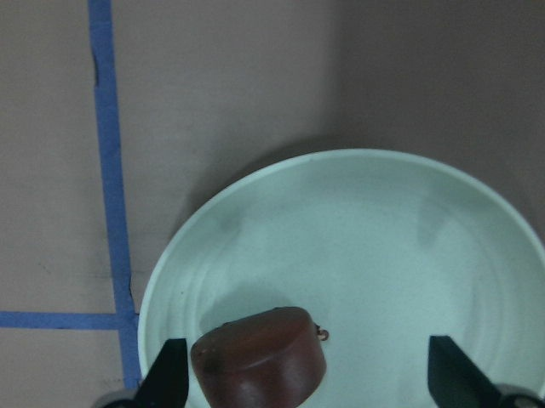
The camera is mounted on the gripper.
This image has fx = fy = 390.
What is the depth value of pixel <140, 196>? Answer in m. Pixel <140, 196> sits about 0.192 m away.
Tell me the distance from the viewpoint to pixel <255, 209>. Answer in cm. Somewhere near 18.5 cm.
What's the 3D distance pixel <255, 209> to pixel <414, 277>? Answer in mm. About 89 mm, straight-line.
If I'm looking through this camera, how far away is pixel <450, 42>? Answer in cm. 17.3 cm, roughly.
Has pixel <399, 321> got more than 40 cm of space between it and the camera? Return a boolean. false
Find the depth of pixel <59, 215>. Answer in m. Roughly 0.195 m from the viewpoint.
